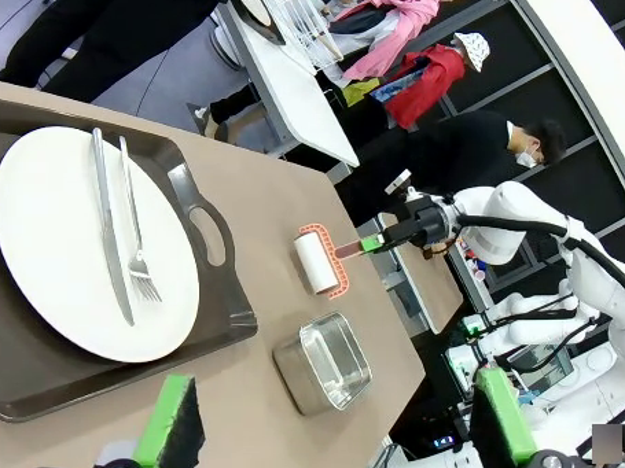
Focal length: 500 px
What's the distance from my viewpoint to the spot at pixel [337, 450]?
26.3 inches
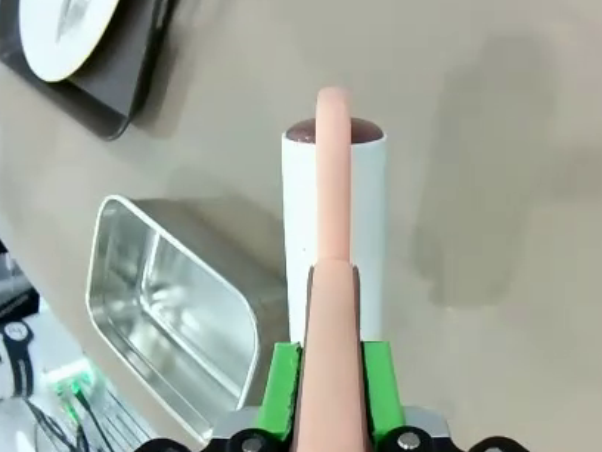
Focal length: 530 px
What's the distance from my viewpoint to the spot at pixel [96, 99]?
19.1 inches
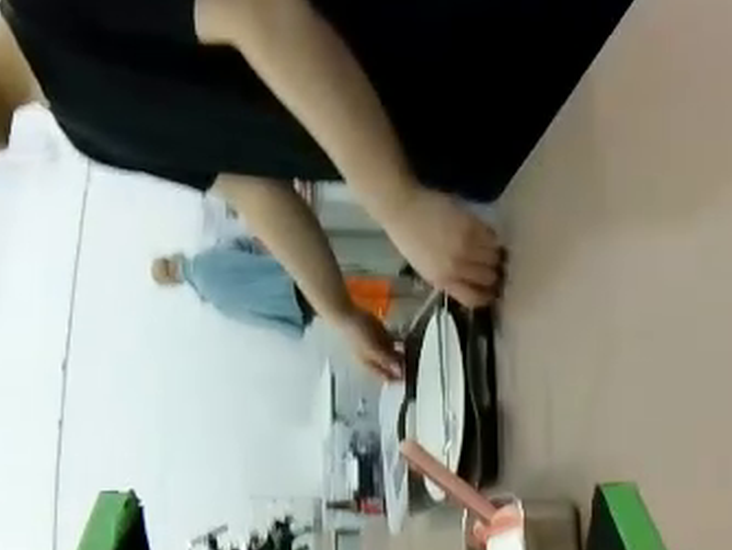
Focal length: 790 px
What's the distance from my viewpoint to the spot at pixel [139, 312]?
193.6 inches
